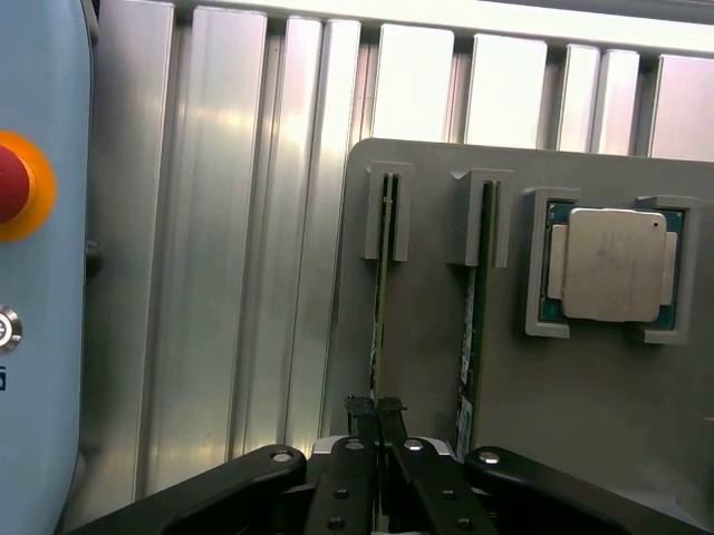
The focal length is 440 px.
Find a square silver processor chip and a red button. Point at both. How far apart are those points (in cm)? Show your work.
Square silver processor chip: at (614, 266), depth ≈ 16.9 cm
Red button: at (18, 201), depth ≈ 14.1 cm
Offset across the image ≈ 21.0 cm
Depth offset = 16.9 - 14.1 = 2.8 cm
Total distance = √(offset across the image² + depth offset²) = √(21.0² + 2.8²) = 21.2 cm
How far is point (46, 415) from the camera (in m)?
0.16
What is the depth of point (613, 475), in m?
0.19
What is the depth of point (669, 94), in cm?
18.7
